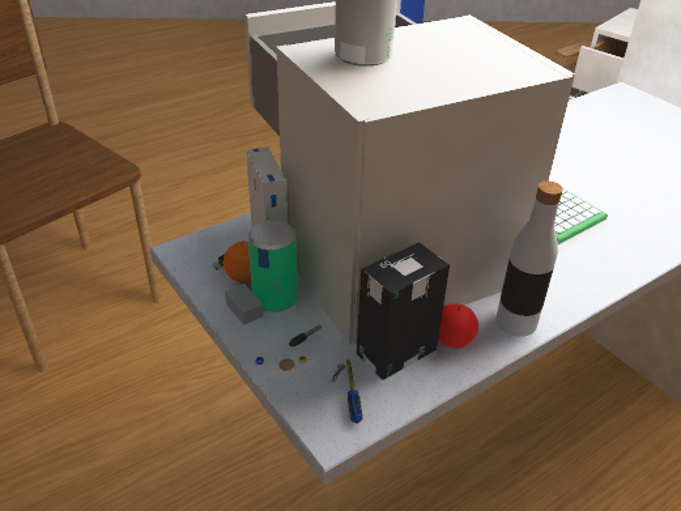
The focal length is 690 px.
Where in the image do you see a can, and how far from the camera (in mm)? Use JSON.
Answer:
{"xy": [365, 11], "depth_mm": 812}

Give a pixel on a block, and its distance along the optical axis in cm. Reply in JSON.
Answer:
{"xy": [243, 303], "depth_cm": 97.8}

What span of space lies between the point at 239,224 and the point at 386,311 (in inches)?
16.65

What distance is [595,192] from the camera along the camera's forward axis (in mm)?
1272

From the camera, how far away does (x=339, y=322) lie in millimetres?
964

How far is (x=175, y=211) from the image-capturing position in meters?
2.497

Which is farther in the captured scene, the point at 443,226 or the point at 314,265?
the point at 314,265

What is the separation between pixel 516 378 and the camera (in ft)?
6.249

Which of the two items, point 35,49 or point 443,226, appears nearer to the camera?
point 443,226

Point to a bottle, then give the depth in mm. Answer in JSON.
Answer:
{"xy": [531, 265], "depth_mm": 894}

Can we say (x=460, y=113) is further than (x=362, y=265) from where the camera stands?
No

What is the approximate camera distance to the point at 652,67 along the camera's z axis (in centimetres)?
158.3

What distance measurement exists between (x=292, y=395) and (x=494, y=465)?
973 millimetres

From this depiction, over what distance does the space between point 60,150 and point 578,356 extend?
156.4 cm

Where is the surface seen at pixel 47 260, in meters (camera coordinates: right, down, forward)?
(-0.951, 0.017, 2.261)

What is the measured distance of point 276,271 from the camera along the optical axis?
0.949m

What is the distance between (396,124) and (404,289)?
0.194 meters

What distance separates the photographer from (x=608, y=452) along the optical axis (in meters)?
1.716

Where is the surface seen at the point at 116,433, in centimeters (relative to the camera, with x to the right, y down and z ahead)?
(-56.0, 44.6, 173.4)

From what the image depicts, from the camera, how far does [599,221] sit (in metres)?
1.189
